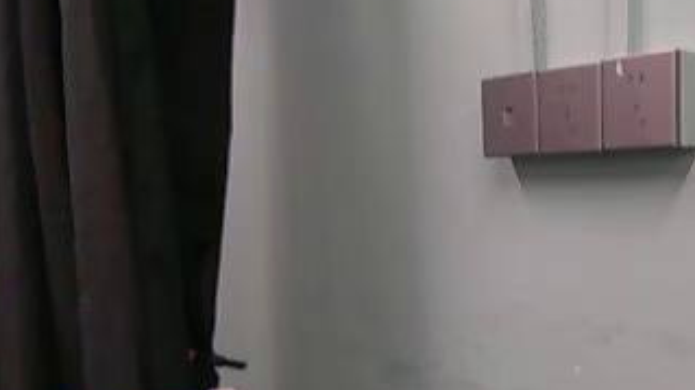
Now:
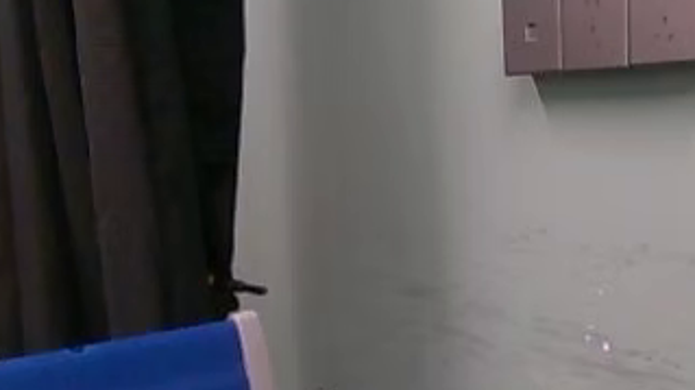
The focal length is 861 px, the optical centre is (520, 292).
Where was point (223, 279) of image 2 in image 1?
[203, 355]
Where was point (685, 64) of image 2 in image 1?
[657, 149]
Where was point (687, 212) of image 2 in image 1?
[661, 291]
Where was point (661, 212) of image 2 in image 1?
[635, 291]
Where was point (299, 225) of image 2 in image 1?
[281, 300]
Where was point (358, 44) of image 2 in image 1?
[342, 125]
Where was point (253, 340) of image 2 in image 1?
out of view
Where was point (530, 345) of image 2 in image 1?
out of view
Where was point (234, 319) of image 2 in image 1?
out of view
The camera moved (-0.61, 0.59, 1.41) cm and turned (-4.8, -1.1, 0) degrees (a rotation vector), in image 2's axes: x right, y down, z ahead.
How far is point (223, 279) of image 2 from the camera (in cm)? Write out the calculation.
Match in image 1: (203, 355)
Lens distortion: small
Without the rotation = (203, 355) rotated by (4.8, 1.1, 0) degrees = (222, 283)
Parallax in y = 283 - 279 = 4 px, too small to triangulate
Depth by eye: about 123.9 cm
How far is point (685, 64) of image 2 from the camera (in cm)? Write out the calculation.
Match in image 1: (657, 149)
Lens distortion: small
Without the rotation = (657, 149) rotated by (4.8, 1.1, 0) degrees = (677, 73)
Parallax in y = 73 - 64 = 9 px, too small to triangulate
Depth by eye: about 79.0 cm
